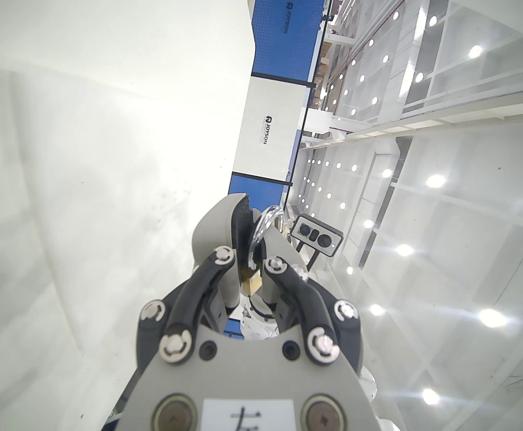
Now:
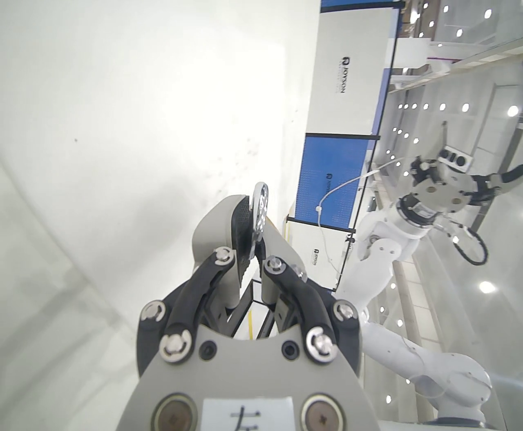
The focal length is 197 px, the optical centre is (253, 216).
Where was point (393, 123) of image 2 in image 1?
[303, 173]
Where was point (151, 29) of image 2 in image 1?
[134, 112]
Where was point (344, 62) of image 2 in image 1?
[267, 120]
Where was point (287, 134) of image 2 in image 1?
[216, 177]
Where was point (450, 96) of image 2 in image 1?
[344, 158]
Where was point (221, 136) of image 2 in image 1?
[166, 179]
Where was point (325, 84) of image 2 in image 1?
[251, 134]
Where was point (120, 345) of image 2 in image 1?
[65, 347]
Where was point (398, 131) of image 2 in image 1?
[307, 180]
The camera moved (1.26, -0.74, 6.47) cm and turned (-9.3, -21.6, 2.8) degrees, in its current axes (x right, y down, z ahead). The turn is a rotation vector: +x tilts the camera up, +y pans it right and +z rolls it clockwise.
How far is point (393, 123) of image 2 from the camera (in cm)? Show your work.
In image 1: (303, 173)
Lens distortion: too large to triangulate
Depth ≈ 758.7 cm
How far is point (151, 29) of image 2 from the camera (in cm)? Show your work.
In image 1: (134, 112)
Lens distortion: too large to triangulate
Depth ≈ 9.1 cm
